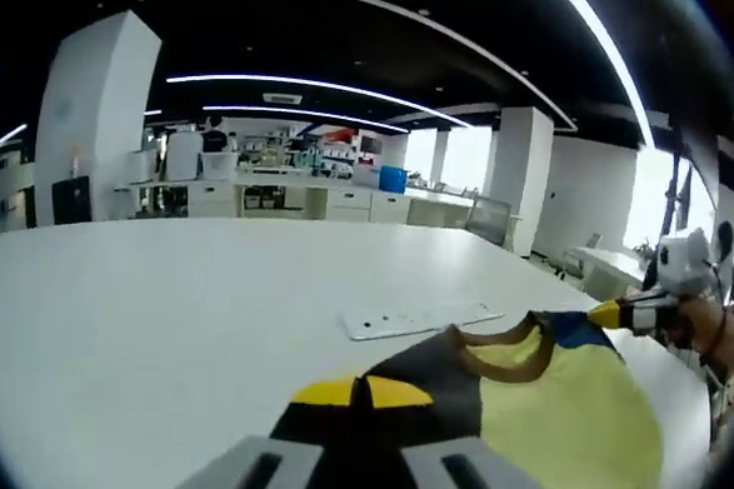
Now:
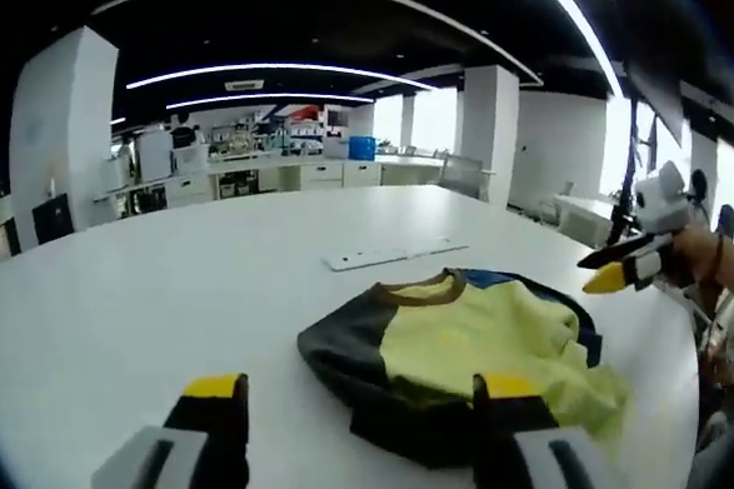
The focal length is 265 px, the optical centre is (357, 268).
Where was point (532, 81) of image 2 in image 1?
[566, 127]
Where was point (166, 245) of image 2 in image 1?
[169, 263]
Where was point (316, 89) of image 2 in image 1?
[353, 112]
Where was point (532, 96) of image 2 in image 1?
[565, 142]
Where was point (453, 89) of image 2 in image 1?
[488, 128]
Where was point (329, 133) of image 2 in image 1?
[361, 158]
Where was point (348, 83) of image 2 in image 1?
[385, 110]
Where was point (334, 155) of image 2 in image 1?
[363, 182]
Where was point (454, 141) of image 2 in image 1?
[484, 182]
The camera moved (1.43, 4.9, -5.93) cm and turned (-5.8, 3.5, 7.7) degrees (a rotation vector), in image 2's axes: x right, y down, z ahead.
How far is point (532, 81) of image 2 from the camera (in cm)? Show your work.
Same point in image 1: (566, 127)
Lens distortion: too large to triangulate
Estimated depth ≈ 299.5 cm
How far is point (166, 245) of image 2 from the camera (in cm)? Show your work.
Same point in image 1: (169, 263)
Lens distortion: too large to triangulate
Estimated depth ≈ 45.5 cm
